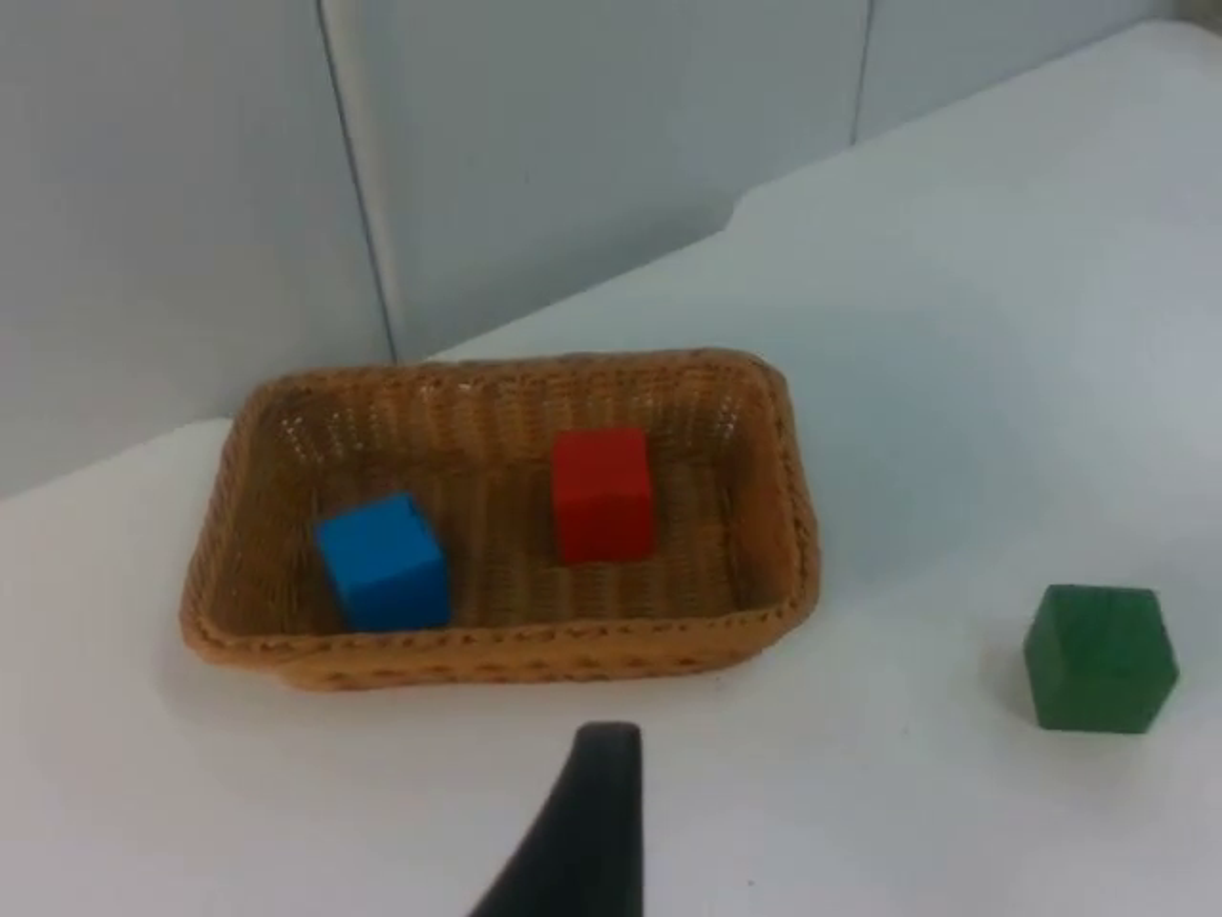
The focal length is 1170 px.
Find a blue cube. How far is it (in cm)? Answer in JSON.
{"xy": [384, 558], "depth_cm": 55.1}
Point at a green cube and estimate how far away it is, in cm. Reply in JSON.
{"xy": [1098, 656], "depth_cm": 52.2}
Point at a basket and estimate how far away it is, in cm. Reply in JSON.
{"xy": [499, 656], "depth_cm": 51.5}
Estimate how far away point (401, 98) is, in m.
0.662
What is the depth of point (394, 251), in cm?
72.3
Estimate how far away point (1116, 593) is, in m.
0.546
